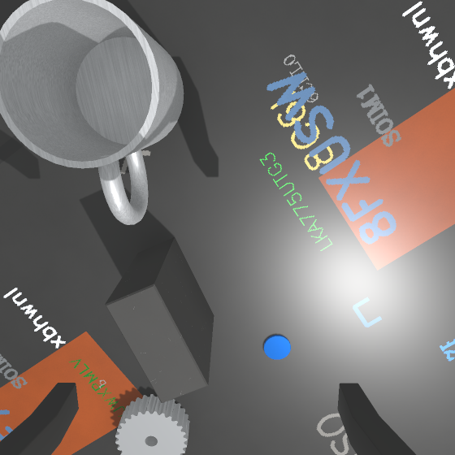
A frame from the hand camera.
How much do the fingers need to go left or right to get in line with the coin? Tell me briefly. From here, 0.04 m to the right.
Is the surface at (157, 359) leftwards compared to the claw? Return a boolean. True
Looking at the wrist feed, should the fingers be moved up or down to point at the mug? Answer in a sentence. Head up to aim at the mug.
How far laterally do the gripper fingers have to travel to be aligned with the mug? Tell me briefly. From here, 0.08 m to the left.
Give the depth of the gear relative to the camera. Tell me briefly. About 0.31 m.
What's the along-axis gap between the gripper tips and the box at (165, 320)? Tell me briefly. About 0.06 m, forward only.
